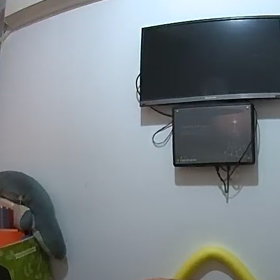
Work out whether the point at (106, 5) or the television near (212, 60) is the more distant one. The point at (106, 5), by depth.
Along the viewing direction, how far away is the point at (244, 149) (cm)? Its depth is about 140.6 cm.
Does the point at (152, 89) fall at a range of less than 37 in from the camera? no
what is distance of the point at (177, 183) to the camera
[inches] 62.7 in, roughly.
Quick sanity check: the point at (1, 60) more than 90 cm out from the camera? yes
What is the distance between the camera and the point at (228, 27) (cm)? I'd estimate 149.5 cm.
